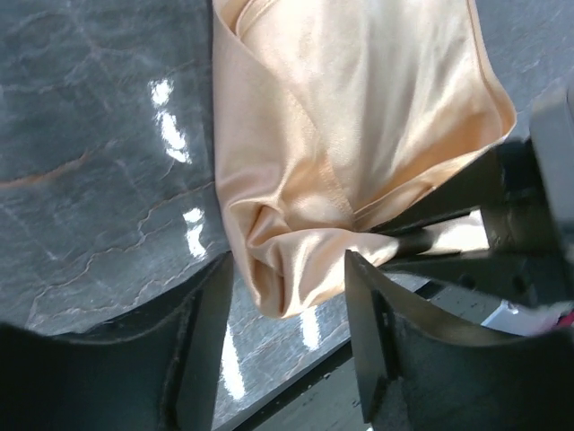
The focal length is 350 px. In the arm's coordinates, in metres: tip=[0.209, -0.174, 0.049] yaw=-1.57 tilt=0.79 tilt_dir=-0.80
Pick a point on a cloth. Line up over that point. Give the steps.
Cloth: pixel (352, 105)
Spot straight below the gripper: (263, 245)
Gap right in the picture ≈ 0.075 m
Gap up in the picture ≈ 0.059 m
Picture right, in the arm's axes = (cos(yaw), sin(yaw)) = (cos(-1.57), sin(-1.57)) = (0.001, -1.000)
Picture up, in the arm's axes = (-sin(yaw), cos(yaw)) = (1.000, 0.001)
Move = gap right × picture right + gap up × picture up = 0.075 × (0.001, -1.000) + 0.059 × (1.000, 0.001) = (0.059, -0.075) m
Target = tip + move = (0.209, -0.174) + (0.059, -0.075) = (0.268, -0.249) m
Distance to move = √(0.059² + (-0.075)²) = 0.095 m
Already lined up (within 0.02 m)? 0.095 ≥ 0.02, so no
